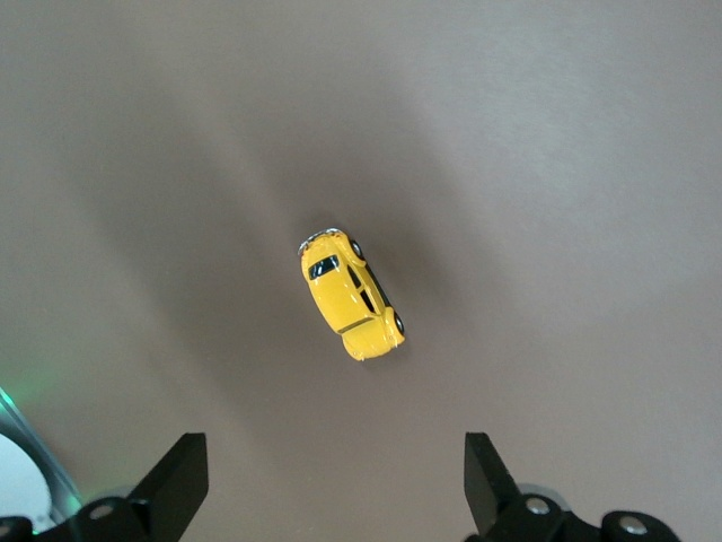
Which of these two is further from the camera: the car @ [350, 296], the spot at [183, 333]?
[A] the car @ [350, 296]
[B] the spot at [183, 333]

[B]

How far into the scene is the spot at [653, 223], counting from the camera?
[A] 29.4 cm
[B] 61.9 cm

[A]

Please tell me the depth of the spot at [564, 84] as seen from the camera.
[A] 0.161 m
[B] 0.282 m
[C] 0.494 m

[B]

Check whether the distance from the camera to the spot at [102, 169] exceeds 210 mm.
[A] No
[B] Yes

[B]

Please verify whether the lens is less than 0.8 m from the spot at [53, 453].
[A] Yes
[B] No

[A]

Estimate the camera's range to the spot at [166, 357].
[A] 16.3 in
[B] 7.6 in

[A]

